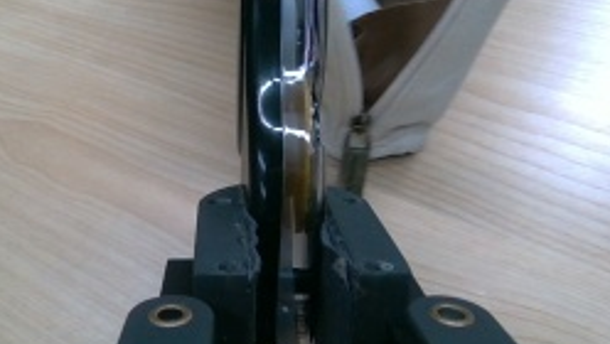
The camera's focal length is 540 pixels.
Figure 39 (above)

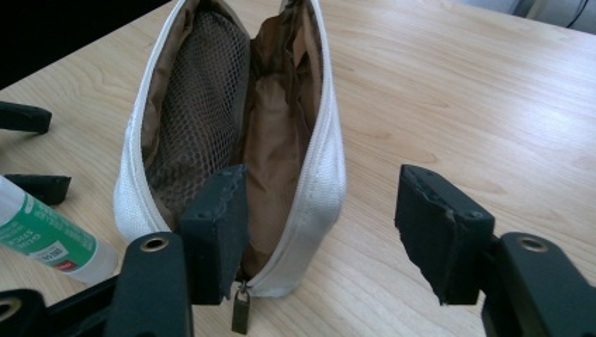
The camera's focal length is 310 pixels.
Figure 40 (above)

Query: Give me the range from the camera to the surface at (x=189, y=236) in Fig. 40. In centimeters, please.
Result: About 7.0 centimetres.
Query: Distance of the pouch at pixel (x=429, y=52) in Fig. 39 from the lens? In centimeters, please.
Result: About 17.4 centimetres.
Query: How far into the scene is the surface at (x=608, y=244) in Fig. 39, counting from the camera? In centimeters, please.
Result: About 18.7 centimetres.
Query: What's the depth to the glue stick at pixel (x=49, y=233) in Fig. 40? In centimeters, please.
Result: About 15.8 centimetres.
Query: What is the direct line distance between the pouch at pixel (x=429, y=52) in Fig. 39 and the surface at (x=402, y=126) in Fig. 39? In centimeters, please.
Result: About 3.0 centimetres.
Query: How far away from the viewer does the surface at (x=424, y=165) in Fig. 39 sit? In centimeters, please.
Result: About 20.9 centimetres.
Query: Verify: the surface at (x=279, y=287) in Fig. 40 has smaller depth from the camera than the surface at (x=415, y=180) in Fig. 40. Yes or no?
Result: No.
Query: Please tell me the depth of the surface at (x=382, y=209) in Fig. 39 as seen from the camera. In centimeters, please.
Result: About 19.3 centimetres.
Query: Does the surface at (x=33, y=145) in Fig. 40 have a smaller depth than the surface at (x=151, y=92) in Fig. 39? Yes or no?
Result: No.
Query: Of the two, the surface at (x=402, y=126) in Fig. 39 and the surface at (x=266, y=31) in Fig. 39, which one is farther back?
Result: The surface at (x=402, y=126) in Fig. 39.
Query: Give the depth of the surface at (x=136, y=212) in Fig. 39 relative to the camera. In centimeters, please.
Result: About 18.9 centimetres.
